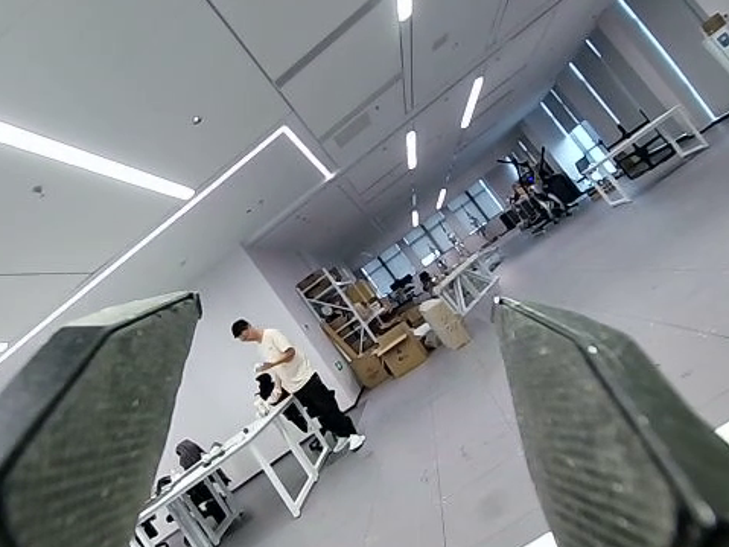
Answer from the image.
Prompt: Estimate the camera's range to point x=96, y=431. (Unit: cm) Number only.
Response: 6.4

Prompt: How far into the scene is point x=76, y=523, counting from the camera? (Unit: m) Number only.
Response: 0.058

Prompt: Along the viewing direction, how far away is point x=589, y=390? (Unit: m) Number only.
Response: 0.064

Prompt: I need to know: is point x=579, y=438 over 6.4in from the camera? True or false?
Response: False.

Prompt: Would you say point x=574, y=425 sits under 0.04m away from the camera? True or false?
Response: False.

